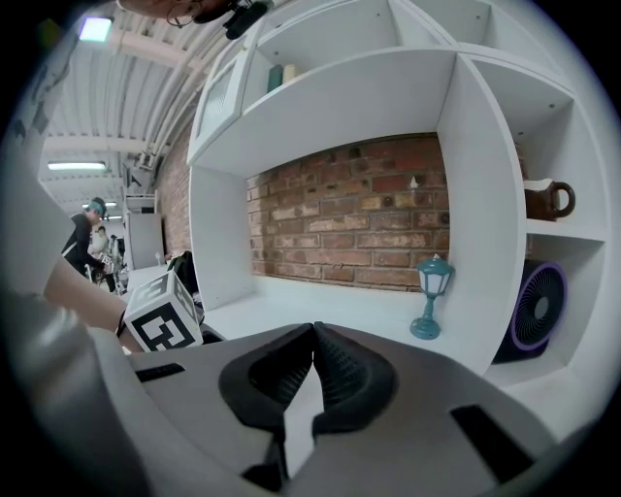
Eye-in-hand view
For pixel 323,294 and pixel 353,118, how much farther from the camera is the first in centimetres? A rough figure will do. Digits only.
Answer:
21
Give the depth of pixel 271,235 relative to the camera. In centimetres, please. A rough figure will do. Digits only.
Answer:
67
Estimate how far from the lens pixel 395,128 is. In centimetres, please. A rough figure will do. Digits only.
Answer:
29
Out of pixel 359,134 and pixel 375,224, which one is the farther away?
Answer:
pixel 375,224
